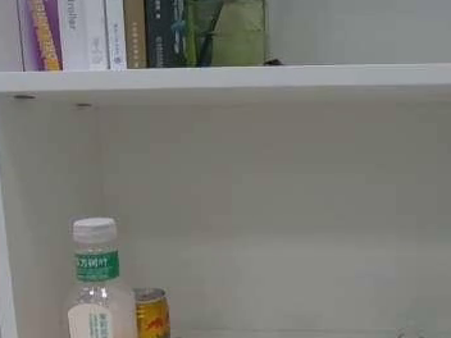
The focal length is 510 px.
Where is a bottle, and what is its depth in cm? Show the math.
Pixel: (100, 307)
Endpoints: (71, 296), (131, 292)
Span in pixels = sqrt((131 - 71)**2 + (296 - 292)**2) = 60 px
Real span ~ 5.7 cm
Distance = focal length * real span / span in pixels = 510 * 5.7 / 60 = 48.5 cm
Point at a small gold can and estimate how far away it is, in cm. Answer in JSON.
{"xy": [151, 301], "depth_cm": 61.4}
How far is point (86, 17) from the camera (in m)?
0.509
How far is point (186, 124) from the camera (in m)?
0.702
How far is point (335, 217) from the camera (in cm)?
71.1
